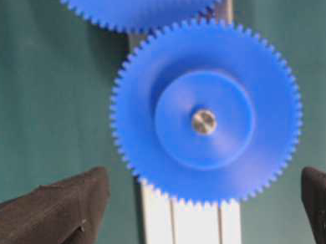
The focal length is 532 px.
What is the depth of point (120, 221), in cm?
36.5
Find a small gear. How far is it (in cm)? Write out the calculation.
Position in the image: (207, 113)
Edges: (111, 112), (301, 112)
Span in pixels = 301 - 111 = 190 px
Physical span ≈ 10.0 cm
Depth = focal length · physical span / span in pixels = 532 · 10.0 / 190 = 28.0 cm
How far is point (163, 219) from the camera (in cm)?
33.3
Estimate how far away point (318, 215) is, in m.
0.15
